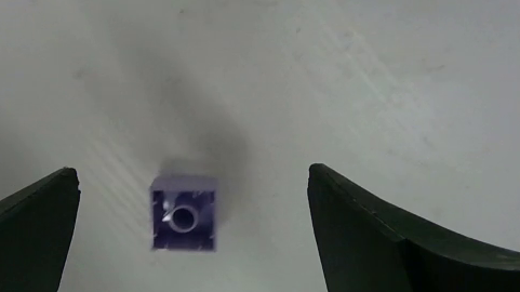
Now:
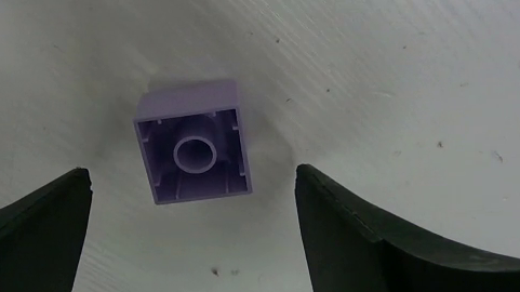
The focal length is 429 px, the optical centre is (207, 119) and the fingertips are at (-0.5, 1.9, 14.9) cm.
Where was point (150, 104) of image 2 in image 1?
[160, 181]
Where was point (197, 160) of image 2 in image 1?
[183, 223]
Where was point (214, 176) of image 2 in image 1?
[193, 236]
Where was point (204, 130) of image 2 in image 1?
[191, 203]
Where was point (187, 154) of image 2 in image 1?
[178, 218]
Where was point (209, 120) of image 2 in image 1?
[195, 198]
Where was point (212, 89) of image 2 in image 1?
[202, 179]
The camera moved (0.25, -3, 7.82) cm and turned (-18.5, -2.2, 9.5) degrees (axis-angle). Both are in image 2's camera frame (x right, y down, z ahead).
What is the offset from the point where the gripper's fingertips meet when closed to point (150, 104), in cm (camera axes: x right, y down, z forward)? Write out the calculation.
Match in image 1: (160, 181)
Lens distortion: small
With the camera's turn undone = (160, 181) rotated by (18.5, 2.2, -9.5) degrees = (176, 47)
Parallax in y = 47 - 104 = -57 px
Pixels from centre = 47 - 119 = -72 px
Depth = (focal length * move down - pixels from centre * move ahead) / parallax = (429 * (-3) - (-72) * 7.82) / (-57) = (-1287 - (-563.04)) / (-57) = -723.96 / (-57) = 12.7 cm
Right of the camera = (x - centre x) * depth / focal length = (150 - 207) * 12.7 / 429 = -1.7 cm
Down from the camera = (y - centre y) * depth / focal length = (104 - 119) * 12.7 / 429 = -0.4 cm
Offset = (right, down, depth) - fingertips = (-1.7, -0.4, 12.7) - (-0.5, 1.9, 14.9) = (-1.2, -2.3, -2.2) cm
If I closed now, would that point be between the fingertips? no
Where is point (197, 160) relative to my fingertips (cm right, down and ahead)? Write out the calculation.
Match in image 1: (183, 223)
Lens distortion: small
With the camera's turn undone = (183, 223) rotated by (18.5, 2.2, -9.5) degrees = (206, 84)
Parallax in y = 84 - 160 = -76 px
Pixels from centre = 84 - 119 = -35 px
Depth = (focal length * move down - pixels from centre * move ahead) / parallax = (429 * (-3) - (-35) * 7.82) / (-76) = (-1287 - (-273.7)) / (-76) = -1013.3 / (-76) = 13.3 cm
Right of the camera = (x - centre x) * depth / focal length = (197 - 207) * 13.3 / 429 = -0.3 cm
Down from the camera = (y - centre y) * depth / focal length = (160 - 119) * 13.3 / 429 = 1.3 cm
Offset = (right, down, depth) - fingertips = (-0.3, 1.3, 13.3) - (-0.5, 1.9, 14.9) = (0.2, -0.6, -1.6) cm
If I closed now, would that point be between the fingertips? maybe
